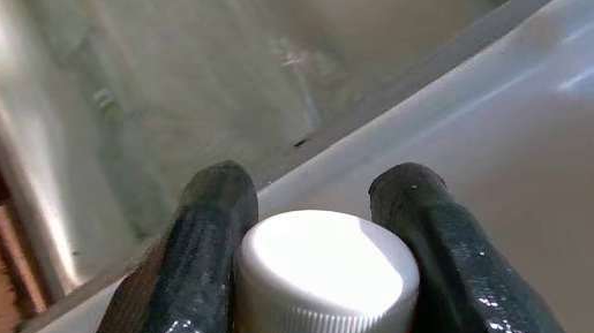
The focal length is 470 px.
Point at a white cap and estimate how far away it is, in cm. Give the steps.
Location: (325, 280)
Opposite edges: (236, 296), (411, 319)
Span in pixels = sqrt((411 - 236)^2 + (319 - 296)^2) = 177 px
Physical span ≈ 2.5 cm
Depth = focal length * physical span / span in pixels = 470 * 2.5 / 177 = 6.6 cm
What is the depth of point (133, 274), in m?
0.066
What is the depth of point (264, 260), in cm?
6.8
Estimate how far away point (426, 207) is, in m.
0.075
